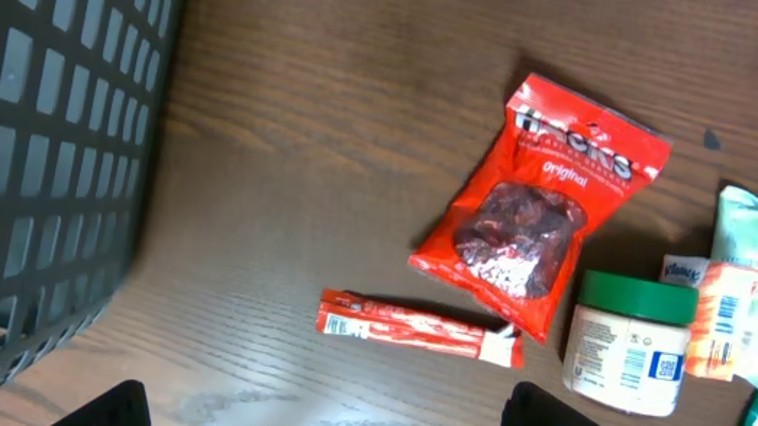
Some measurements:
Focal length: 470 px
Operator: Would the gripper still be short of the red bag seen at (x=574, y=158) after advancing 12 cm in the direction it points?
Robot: yes
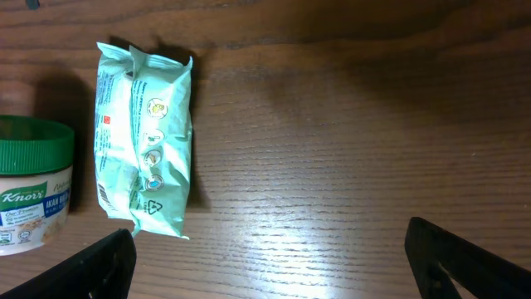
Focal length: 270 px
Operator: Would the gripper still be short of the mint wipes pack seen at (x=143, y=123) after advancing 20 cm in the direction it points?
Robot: no
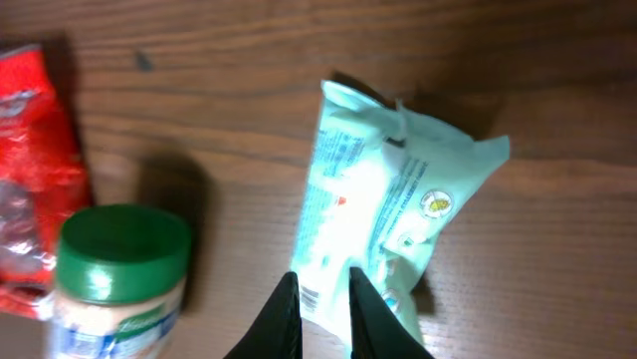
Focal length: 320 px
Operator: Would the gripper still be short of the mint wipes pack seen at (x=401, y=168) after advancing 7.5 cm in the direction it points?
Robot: no
